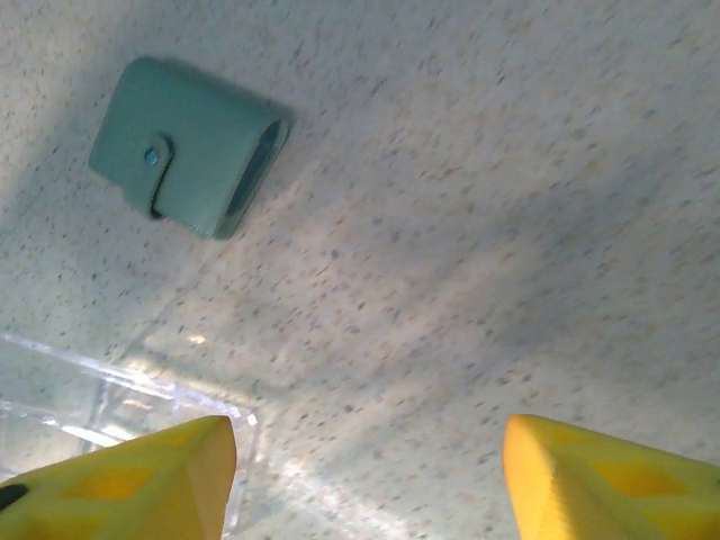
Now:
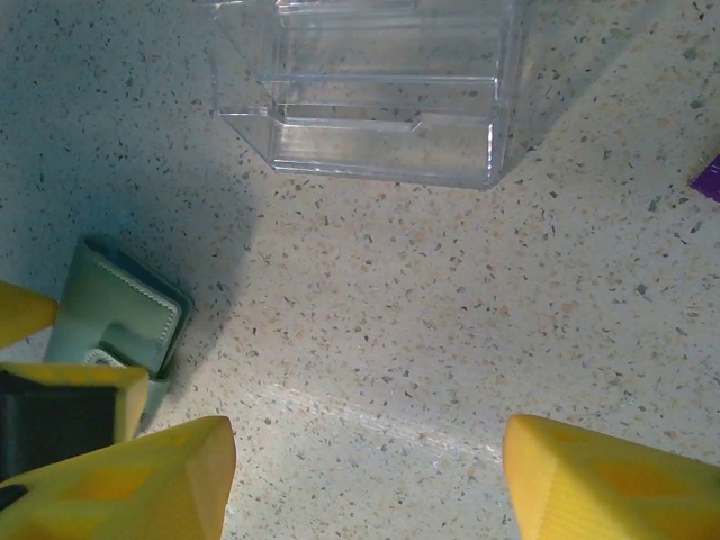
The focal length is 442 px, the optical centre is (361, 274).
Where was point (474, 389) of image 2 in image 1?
[602, 408]
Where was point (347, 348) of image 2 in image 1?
[463, 340]
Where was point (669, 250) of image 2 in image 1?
out of view
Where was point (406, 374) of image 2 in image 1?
[526, 379]
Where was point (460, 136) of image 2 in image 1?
[630, 152]
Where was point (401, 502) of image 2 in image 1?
[488, 530]
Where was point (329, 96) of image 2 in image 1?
[500, 96]
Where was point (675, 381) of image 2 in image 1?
out of view
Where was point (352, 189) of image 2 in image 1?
[506, 183]
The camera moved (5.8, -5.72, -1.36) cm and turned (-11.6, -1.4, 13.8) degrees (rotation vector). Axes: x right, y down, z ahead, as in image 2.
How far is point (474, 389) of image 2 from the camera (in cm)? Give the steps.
Same point in image 1: (602, 408)
Lens distortion: small
Without the rotation = (602, 408) rotated by (11.6, 1.4, -13.8) degrees = (624, 256)
Disparity in x = 624 - 474 = 150 px
Pixels from centre = 624 - 361 = 263 px
Depth = (focal length · move right - pixels from centre · move ahead) / disparity = (442 · 5.8 - 263 · (-1.36)) / 150 = (2563.6 - (-357.68)) / 150 = 2921.28 / 150 = 19.5 cm
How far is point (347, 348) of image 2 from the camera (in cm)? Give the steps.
Same point in image 1: (463, 340)
Lens distortion: small
Without the rotation = (463, 340) rotated by (11.6, 1.4, -13.8) degrees = (476, 223)
Disparity in x = 476 - 347 = 129 px
Pixels from centre = 476 - 361 = 115 px
Depth = (focal length · move right - pixels from centre · move ahead) / disparity = (442 · 5.8 - 115 · (-1.36)) / 129 = (2563.6 - (-156.4)) / 129 = 2720 / 129 = 21.1 cm
